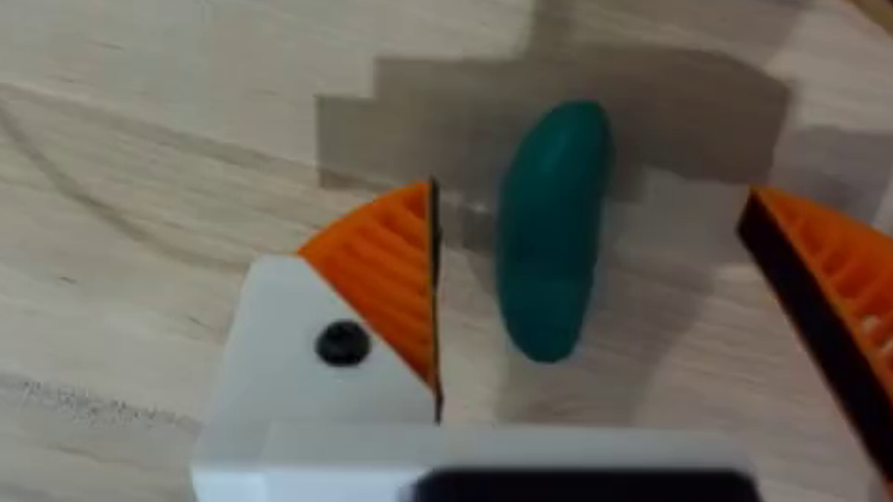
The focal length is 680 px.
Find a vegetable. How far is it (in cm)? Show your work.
Location: (555, 225)
Opposite edges: (493, 218), (600, 237)
Apparent span = √((600 − 493)² + (237 − 218)²) = 109 px
True span ≈ 3.2 cm
Distance = focal length × true span ÷ apparent span = 680 × 3.2 ÷ 109 = 20.0 cm
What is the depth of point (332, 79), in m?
0.211
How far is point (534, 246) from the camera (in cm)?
20.0
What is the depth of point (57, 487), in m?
0.327
